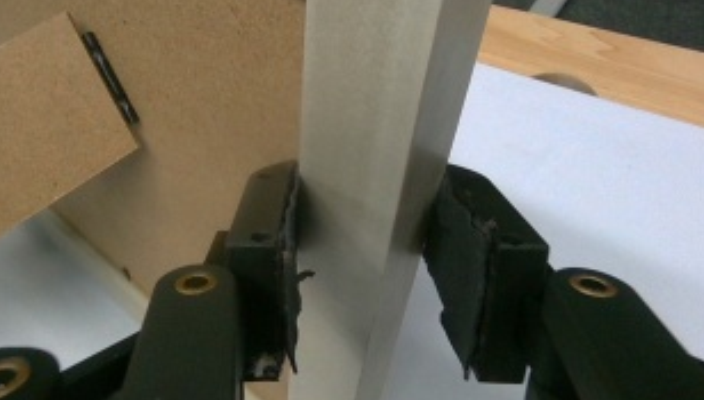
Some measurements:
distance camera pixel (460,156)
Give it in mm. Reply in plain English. The distance from the camera to pixel (460,156) is 285 mm.
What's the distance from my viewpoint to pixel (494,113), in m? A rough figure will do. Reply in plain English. From where the picture was taken, pixel (494,113) is about 0.30 m away.
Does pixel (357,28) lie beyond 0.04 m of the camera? yes
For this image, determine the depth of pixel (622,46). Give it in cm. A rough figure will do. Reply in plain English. The depth of pixel (622,46) is 36 cm.
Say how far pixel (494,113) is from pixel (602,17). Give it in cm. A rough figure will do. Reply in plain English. The vector from pixel (494,113) to pixel (602,17) has a length of 128 cm.
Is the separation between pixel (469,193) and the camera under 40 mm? no
